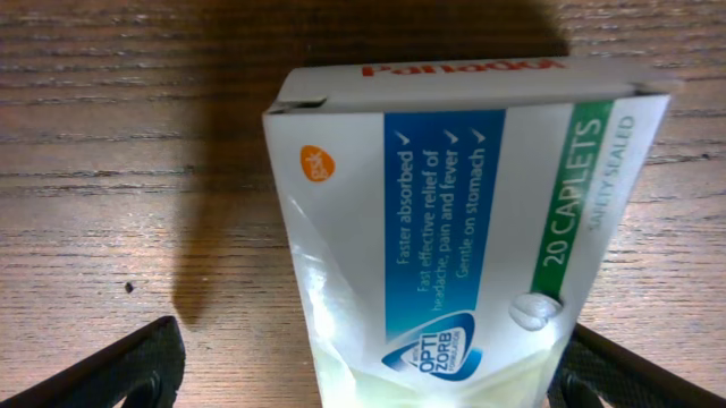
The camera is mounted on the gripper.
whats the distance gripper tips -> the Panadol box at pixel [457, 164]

Approx. 6.4 cm.

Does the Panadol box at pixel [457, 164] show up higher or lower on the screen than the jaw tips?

Higher.

